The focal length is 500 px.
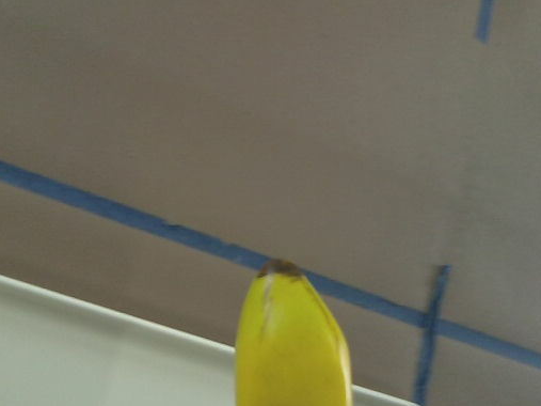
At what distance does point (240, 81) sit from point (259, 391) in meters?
0.21

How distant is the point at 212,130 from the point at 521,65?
23.6 cm

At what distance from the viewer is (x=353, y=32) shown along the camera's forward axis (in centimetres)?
32.4

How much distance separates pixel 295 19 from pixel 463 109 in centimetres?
12.9

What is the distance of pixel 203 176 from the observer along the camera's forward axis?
0.897 feet

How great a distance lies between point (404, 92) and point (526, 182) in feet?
0.35

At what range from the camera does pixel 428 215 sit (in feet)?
1.04

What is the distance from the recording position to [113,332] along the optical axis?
24.1cm

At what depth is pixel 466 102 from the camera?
0.34 meters

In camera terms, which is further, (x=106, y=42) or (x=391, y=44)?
(x=391, y=44)

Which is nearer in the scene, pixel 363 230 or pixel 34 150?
pixel 34 150

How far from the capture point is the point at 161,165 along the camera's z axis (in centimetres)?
26.7

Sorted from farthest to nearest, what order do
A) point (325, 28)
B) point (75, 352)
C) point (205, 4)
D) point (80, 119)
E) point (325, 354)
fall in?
point (325, 28) > point (205, 4) > point (80, 119) > point (75, 352) > point (325, 354)

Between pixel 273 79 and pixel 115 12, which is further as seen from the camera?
pixel 273 79

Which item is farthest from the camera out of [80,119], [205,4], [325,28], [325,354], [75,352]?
[325,28]

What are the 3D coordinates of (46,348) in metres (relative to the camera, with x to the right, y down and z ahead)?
(-0.106, 0.069, 0.230)

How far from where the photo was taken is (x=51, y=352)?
0.23 meters

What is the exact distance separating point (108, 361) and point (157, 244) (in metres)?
0.06

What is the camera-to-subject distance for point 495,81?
355 mm

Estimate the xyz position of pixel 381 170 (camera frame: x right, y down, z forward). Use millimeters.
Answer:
(69, -20, 311)

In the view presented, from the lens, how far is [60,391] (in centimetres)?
22.9

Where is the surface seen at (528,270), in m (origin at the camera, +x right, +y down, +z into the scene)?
(0.171, 0.045, 0.334)

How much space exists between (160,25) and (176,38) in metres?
0.01
